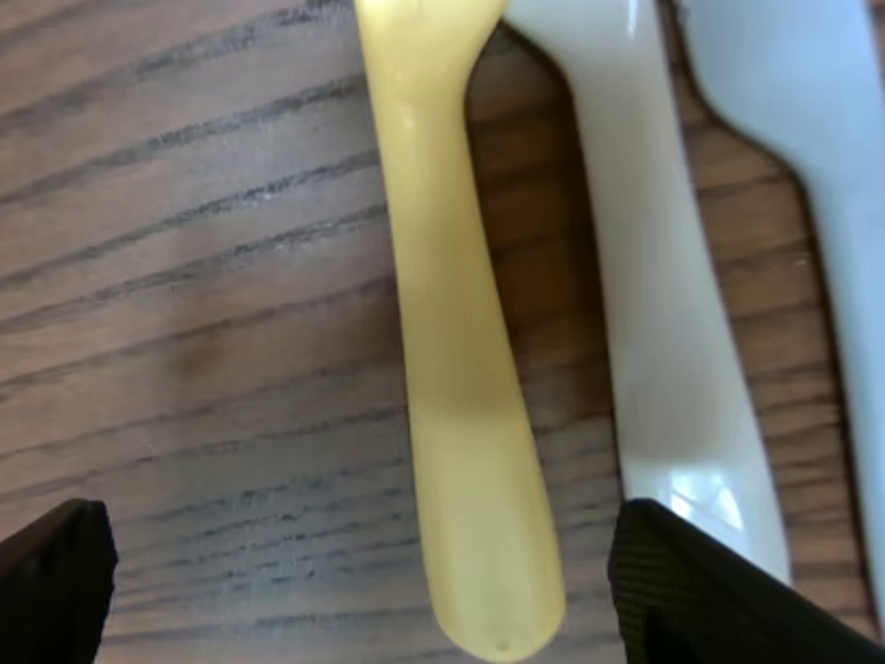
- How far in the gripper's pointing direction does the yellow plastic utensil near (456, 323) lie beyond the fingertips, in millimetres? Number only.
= 23
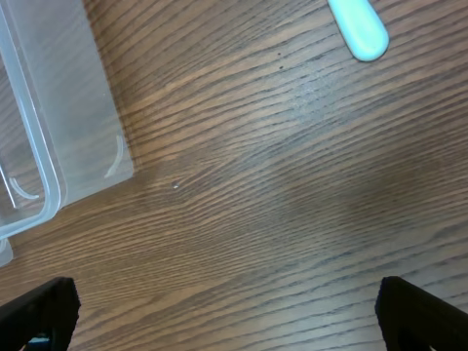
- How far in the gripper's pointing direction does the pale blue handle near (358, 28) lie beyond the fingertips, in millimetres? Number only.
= 143
